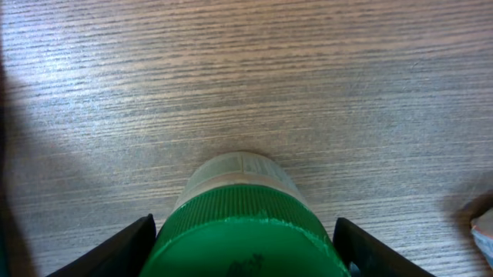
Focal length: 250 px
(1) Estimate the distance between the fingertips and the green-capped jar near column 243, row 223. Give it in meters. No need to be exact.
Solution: 0.03
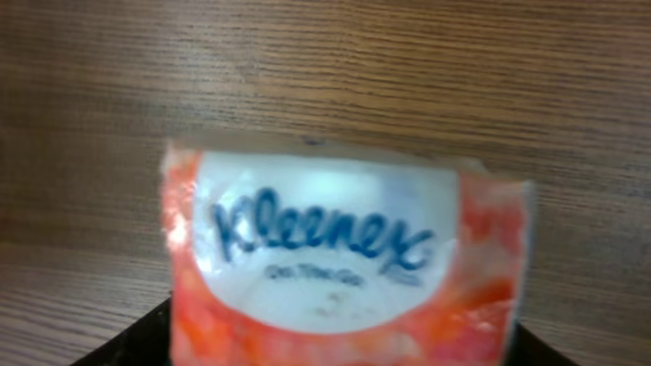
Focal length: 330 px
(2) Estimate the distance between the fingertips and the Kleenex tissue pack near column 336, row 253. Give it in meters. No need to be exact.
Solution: 0.04
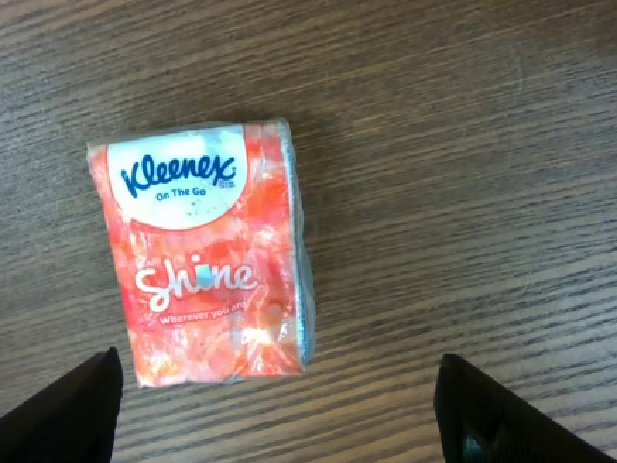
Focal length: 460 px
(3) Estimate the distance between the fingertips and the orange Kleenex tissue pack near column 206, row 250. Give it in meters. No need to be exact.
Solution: 0.04
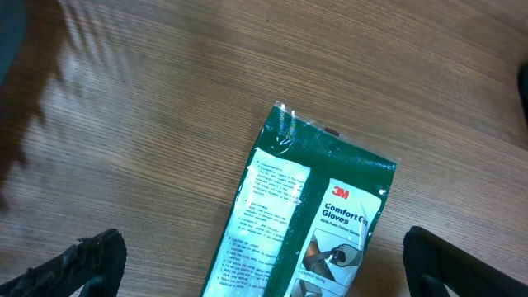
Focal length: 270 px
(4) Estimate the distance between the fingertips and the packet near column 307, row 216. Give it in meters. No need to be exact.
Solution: 0.15
